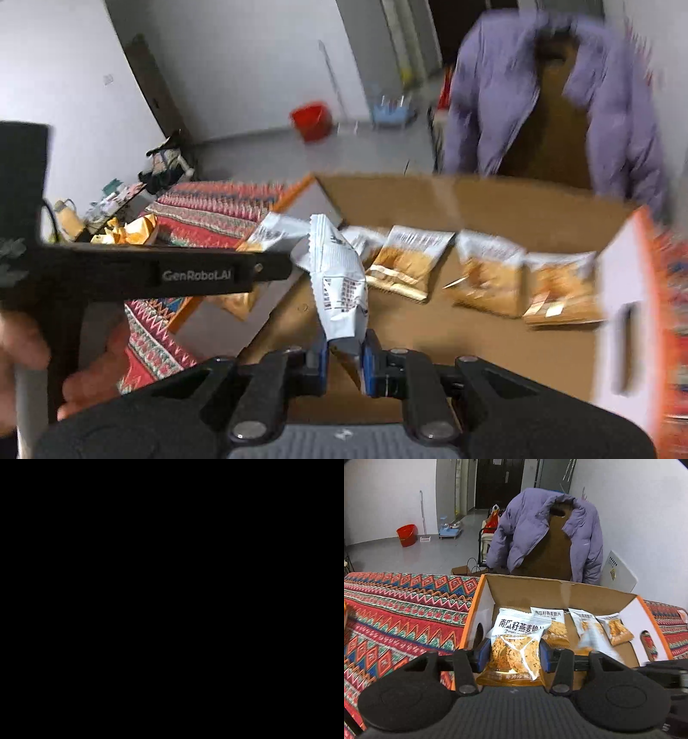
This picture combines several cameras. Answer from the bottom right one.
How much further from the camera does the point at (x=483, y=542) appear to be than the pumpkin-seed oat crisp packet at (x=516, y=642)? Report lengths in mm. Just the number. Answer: 1052
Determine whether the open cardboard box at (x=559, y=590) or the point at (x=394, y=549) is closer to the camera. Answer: open cardboard box at (x=559, y=590)
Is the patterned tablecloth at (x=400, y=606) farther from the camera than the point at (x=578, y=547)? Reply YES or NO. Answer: NO
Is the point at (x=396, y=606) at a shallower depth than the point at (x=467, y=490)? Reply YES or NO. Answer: YES
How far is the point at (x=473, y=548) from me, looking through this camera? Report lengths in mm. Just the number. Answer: 2055
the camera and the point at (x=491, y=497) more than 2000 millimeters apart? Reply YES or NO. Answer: YES
